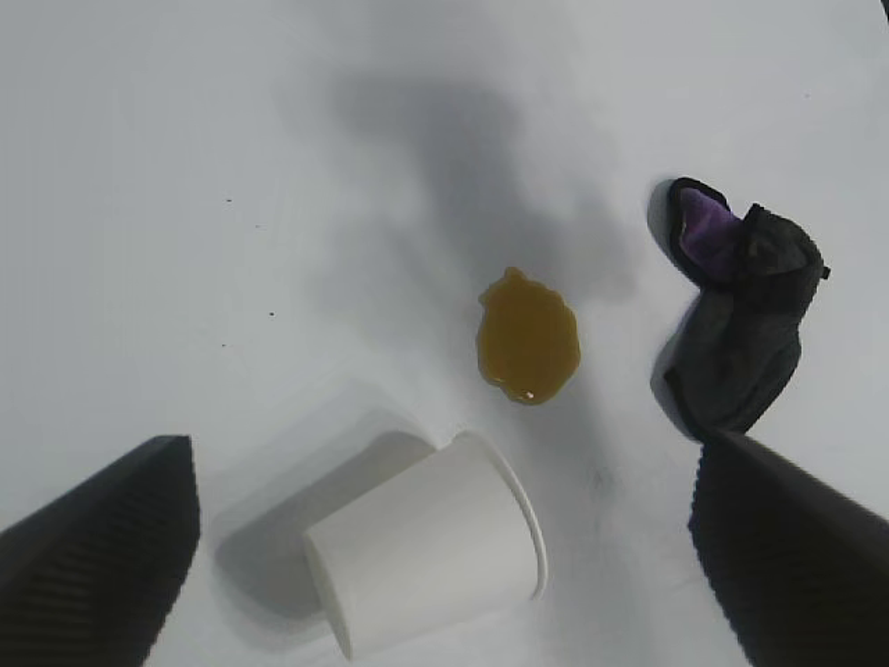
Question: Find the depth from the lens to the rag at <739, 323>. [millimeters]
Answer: Approx. 413 millimeters.

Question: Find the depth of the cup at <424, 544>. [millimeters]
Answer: Approx. 274 millimeters.

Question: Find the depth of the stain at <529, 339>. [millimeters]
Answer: Approx. 368 millimeters.

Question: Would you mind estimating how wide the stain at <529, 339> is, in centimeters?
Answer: Approx. 6.6 centimeters.

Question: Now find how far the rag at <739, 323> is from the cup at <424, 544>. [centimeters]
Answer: Approx. 24.6 centimeters.

